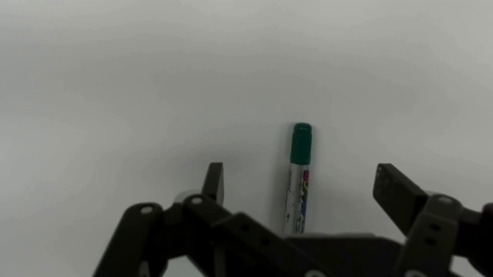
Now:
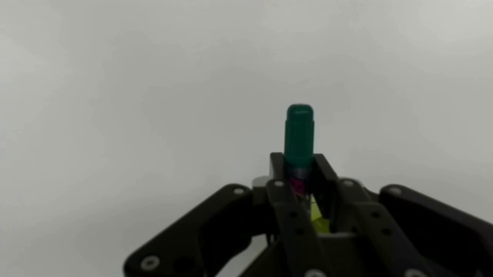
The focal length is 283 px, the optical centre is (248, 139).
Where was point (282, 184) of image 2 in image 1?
on the gripper
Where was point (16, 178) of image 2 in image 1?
out of view
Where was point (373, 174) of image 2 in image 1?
out of view
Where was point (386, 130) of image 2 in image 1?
hidden
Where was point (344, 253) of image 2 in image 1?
on the gripper
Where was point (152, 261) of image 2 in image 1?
on the gripper
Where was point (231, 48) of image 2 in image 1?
[241, 107]
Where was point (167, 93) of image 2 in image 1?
[149, 141]
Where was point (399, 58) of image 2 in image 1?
[441, 170]
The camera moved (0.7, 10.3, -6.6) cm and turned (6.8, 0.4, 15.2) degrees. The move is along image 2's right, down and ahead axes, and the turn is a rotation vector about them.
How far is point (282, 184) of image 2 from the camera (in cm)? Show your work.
In image 1: it moves with the camera, so can't triangulate
Depth ≈ 12.8 cm
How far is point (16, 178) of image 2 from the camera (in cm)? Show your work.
In image 1: out of view, so can't triangulate
Depth ≈ 30.8 cm
